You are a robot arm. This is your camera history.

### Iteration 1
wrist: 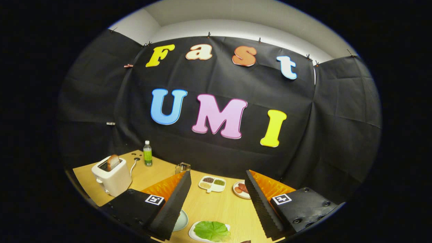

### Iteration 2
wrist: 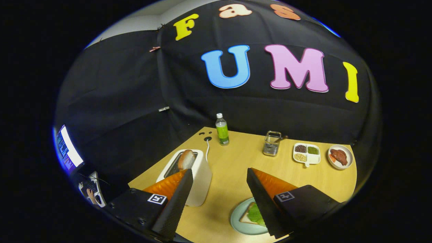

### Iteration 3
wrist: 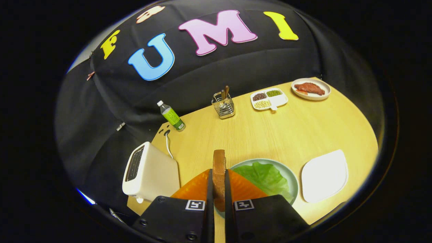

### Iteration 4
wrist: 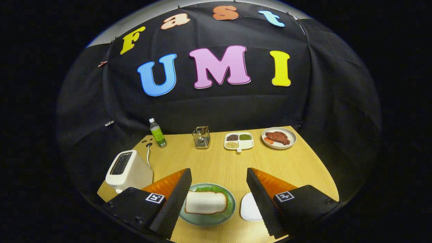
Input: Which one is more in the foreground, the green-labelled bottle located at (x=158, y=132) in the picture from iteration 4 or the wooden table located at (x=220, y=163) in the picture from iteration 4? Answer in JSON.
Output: {"result": "wooden table"}
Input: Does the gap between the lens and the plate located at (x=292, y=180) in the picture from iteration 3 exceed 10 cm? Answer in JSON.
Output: {"result": true}
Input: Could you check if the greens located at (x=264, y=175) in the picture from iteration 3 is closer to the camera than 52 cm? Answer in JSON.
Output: {"result": true}
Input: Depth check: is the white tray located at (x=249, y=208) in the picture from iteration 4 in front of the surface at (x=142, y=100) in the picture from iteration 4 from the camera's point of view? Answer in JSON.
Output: {"result": true}
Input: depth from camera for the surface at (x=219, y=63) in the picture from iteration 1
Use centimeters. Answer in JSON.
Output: {"result_cm": 77.4}
